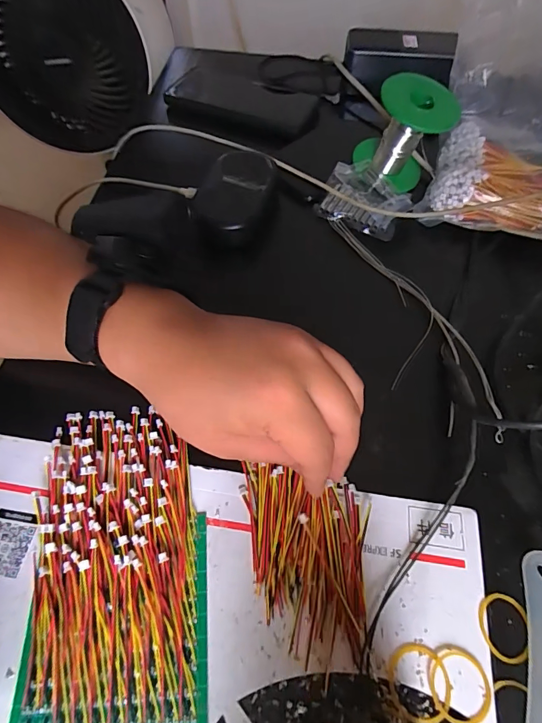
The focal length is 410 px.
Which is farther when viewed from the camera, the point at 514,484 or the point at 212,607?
the point at 514,484

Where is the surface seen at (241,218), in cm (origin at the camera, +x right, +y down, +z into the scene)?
(-2.4, -11.6, 32.4)

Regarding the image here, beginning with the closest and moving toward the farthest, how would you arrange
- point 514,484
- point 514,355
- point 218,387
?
point 218,387, point 514,484, point 514,355

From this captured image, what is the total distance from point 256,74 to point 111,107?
7.33 inches

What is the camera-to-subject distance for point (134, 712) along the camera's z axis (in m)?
0.205

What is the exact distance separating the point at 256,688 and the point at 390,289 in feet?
1.046

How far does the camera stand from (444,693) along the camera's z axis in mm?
211

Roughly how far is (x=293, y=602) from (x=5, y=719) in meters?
0.149

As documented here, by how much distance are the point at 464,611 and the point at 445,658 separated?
2.5 centimetres

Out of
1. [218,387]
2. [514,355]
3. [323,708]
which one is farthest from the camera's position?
[514,355]

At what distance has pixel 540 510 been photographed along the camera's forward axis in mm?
255

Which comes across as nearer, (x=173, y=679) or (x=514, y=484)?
(x=173, y=679)

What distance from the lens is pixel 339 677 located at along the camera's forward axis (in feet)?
0.706

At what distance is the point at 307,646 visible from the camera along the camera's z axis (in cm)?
22.1

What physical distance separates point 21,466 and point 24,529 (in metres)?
0.038

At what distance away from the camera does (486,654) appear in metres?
0.218

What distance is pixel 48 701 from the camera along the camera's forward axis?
20.7 cm

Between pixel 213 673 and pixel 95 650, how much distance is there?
61mm

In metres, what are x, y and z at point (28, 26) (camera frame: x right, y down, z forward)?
(-0.263, -0.366, 0.428)

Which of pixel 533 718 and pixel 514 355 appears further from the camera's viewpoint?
pixel 514 355

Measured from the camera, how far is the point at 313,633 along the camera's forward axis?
8.80 inches

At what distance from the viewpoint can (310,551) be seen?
228mm

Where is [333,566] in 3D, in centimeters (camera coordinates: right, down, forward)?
(3.4, 11.1, 22.8)
